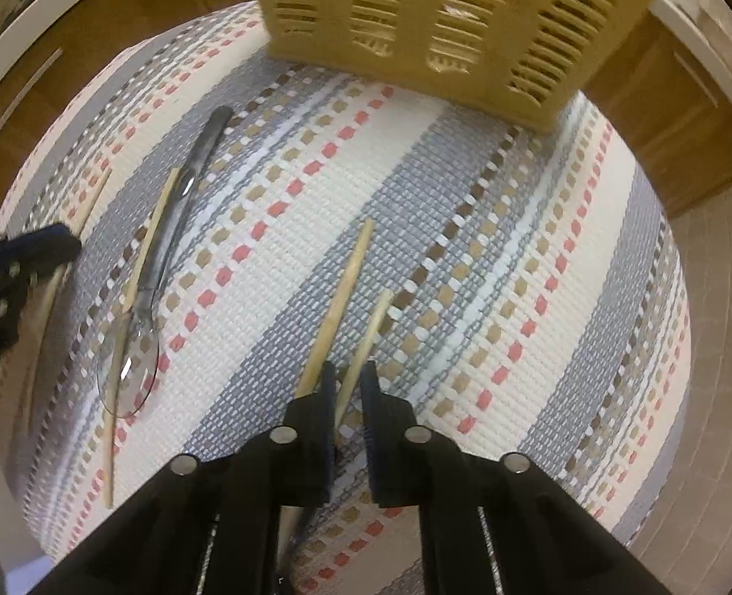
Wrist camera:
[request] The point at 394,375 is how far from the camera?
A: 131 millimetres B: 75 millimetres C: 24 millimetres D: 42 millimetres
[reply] A
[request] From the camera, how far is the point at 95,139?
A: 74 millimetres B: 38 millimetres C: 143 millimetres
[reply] C
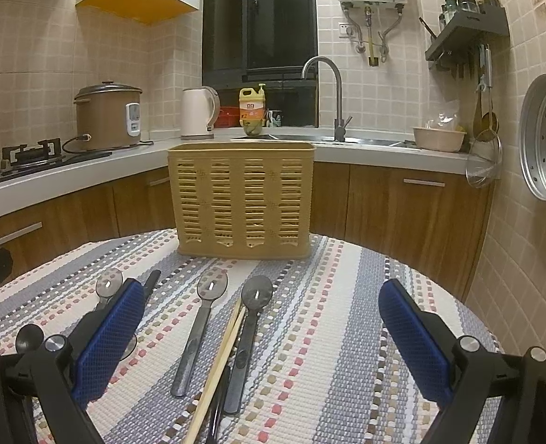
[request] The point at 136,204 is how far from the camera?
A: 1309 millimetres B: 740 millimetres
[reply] B
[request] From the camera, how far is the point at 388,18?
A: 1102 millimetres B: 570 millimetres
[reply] A
